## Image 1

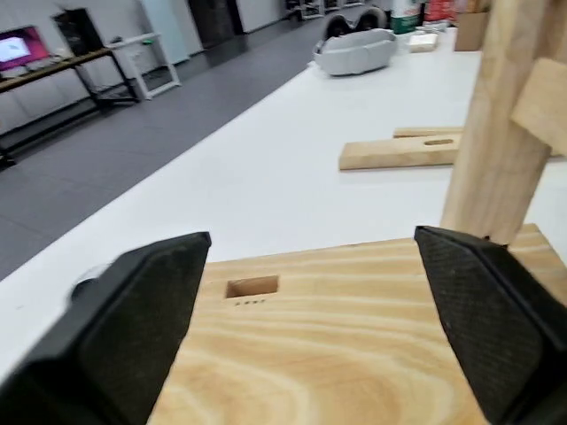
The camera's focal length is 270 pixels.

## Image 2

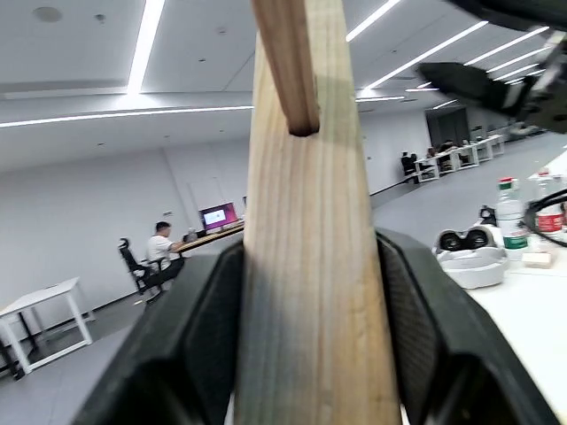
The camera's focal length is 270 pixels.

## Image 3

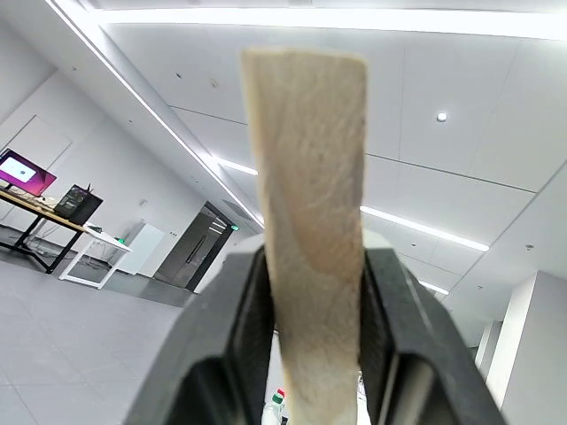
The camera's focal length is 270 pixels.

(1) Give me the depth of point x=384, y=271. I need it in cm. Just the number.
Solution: 6.6
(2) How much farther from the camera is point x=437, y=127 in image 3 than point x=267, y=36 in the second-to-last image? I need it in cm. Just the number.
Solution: 193.9
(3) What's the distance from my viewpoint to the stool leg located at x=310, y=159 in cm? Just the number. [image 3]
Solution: 6.2
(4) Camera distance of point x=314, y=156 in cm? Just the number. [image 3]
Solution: 6.2
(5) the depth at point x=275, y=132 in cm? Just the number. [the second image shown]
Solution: 9.6
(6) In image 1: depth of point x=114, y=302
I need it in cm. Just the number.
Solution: 5.5
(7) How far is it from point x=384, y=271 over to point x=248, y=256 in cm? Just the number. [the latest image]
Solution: 3.6
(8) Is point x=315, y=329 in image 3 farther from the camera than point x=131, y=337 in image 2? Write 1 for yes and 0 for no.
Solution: 1
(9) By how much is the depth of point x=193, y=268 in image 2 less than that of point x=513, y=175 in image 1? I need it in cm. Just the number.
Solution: 4.8
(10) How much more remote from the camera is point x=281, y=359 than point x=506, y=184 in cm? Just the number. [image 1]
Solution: 3.9
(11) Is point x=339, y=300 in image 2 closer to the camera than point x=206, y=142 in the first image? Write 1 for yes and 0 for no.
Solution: 1
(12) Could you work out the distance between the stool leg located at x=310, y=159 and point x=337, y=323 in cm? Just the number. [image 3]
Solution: 4.4
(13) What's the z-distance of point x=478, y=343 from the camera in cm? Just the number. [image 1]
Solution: 6.5
